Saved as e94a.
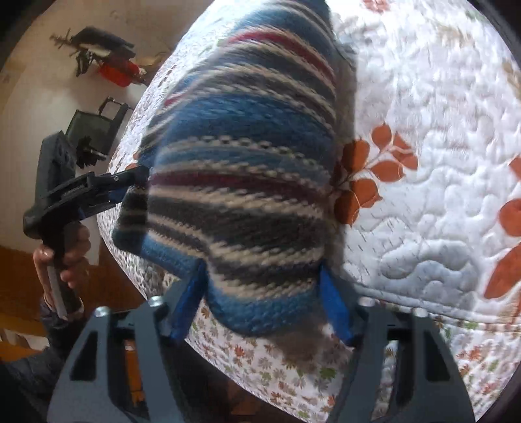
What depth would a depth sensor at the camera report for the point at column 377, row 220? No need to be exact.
About 118mm.
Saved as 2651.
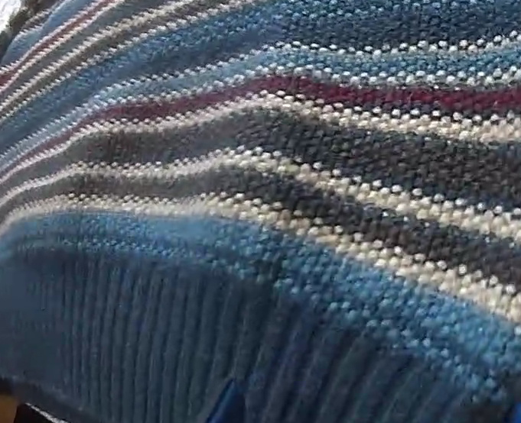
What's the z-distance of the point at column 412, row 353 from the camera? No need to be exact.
About 111mm.
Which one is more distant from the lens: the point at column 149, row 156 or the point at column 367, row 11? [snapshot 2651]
The point at column 149, row 156.
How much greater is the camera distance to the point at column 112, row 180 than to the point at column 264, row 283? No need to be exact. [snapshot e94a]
About 73mm.
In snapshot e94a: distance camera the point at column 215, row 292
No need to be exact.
About 99mm.
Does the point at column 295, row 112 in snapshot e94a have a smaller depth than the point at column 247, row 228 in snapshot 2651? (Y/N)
Y.
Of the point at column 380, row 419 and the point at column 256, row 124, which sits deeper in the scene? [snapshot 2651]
The point at column 256, row 124.
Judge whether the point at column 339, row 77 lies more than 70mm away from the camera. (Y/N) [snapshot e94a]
Y.
